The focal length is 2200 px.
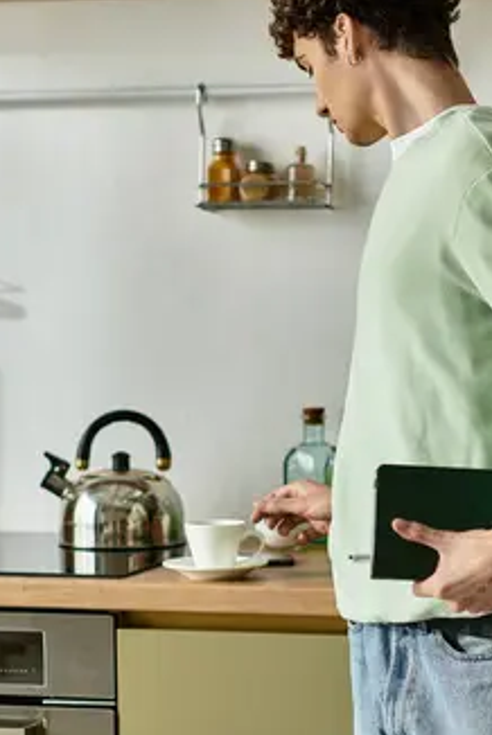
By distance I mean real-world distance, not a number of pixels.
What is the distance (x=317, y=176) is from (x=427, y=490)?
138 cm

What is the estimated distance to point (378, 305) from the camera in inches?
97.3

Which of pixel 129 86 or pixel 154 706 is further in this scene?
pixel 129 86

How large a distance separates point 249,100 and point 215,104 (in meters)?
0.06

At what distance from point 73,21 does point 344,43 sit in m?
1.29

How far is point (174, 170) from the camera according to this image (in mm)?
3735

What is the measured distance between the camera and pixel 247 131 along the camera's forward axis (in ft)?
12.1

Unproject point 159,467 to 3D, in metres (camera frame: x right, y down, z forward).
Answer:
(-0.14, 0.16, 3.49)

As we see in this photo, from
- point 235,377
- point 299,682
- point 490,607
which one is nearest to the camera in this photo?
point 490,607

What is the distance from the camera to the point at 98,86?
148 inches

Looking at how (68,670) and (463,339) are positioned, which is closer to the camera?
(463,339)

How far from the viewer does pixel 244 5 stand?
146 inches

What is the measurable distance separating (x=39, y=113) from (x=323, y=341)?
24.8 inches

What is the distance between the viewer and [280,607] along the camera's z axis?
3.03 m

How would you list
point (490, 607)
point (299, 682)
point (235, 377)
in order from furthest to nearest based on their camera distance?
point (235, 377) → point (299, 682) → point (490, 607)

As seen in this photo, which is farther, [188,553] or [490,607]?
[188,553]

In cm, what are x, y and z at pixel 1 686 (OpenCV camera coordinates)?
(-35, 46, 316)

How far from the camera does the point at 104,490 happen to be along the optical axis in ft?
11.2

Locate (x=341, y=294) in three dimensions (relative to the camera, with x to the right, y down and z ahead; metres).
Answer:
(0.16, -0.12, 3.68)

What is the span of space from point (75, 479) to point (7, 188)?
0.59 metres

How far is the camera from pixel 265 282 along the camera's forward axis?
3706mm

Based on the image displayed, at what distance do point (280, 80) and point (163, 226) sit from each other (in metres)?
0.32

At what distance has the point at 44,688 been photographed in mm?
3144
